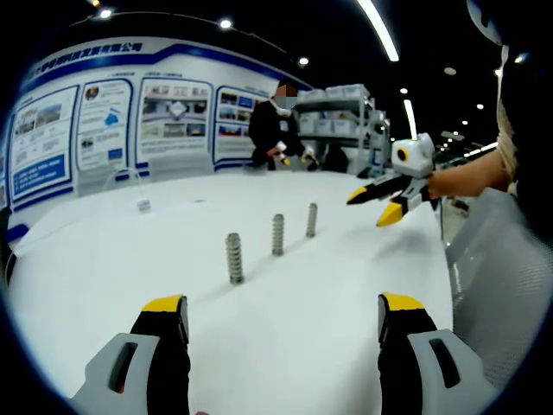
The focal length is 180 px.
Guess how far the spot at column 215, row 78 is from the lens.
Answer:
1816 mm
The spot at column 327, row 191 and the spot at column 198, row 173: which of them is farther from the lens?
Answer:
The spot at column 198, row 173
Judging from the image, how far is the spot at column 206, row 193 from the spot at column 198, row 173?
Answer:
548 mm
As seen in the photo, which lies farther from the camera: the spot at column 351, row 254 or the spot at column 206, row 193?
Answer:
The spot at column 206, row 193
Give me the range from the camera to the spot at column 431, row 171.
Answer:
252 mm
